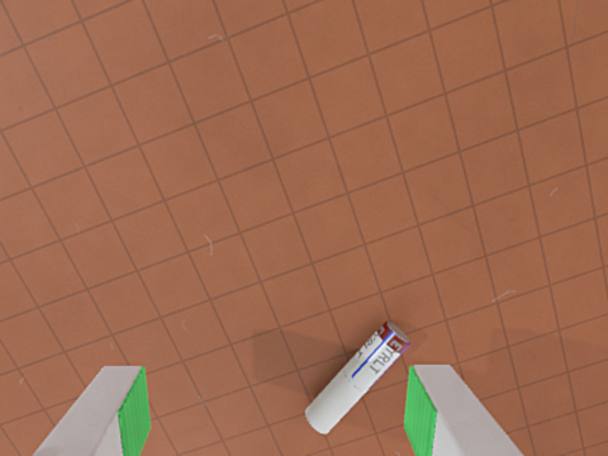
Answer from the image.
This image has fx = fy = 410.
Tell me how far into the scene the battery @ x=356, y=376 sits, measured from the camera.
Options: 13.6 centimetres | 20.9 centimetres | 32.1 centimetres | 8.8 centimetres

13.6 centimetres

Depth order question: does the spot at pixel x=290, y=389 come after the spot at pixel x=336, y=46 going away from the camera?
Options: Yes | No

Yes

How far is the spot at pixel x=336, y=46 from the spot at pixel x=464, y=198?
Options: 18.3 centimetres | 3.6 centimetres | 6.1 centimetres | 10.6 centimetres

6.1 centimetres

